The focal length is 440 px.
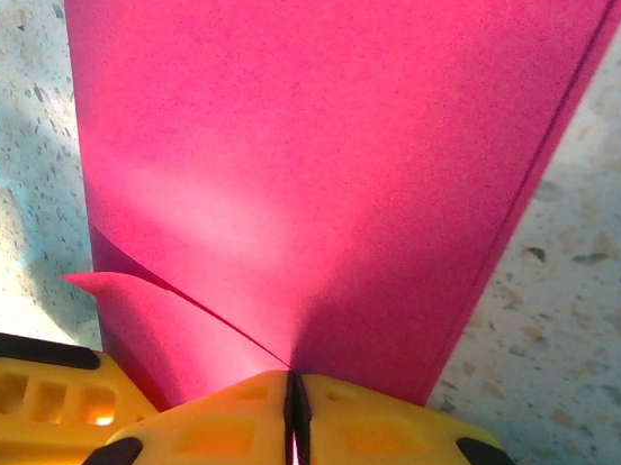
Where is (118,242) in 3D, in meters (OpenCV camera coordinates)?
(-0.051, 0.003, 0.115)

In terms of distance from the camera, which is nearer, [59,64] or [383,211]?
[383,211]

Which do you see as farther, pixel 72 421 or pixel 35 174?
pixel 35 174

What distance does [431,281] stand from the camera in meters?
0.067

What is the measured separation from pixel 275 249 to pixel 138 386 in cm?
8.4

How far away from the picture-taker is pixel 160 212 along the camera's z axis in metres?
0.100

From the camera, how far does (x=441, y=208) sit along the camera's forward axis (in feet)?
0.204

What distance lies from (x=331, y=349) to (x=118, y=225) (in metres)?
0.066

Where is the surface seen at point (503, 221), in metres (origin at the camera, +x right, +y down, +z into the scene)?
(0.025, -0.001, 0.058)

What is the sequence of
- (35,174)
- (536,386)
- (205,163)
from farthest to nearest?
(35,174) > (205,163) > (536,386)

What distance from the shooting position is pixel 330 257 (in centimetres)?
7.6

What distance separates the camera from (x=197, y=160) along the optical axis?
8.7 centimetres

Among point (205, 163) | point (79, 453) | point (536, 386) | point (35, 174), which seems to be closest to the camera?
point (536, 386)

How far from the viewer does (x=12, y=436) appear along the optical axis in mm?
102

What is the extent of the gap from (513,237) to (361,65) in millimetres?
31

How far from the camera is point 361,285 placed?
75 millimetres

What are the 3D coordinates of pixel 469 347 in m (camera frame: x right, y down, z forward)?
(0.024, 0.017, 0.067)

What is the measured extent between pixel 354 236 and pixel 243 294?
3.3cm

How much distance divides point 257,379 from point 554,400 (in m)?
0.049

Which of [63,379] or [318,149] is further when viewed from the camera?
[63,379]

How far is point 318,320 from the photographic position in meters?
0.083

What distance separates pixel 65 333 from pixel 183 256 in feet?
0.313

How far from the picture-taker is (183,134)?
87 mm
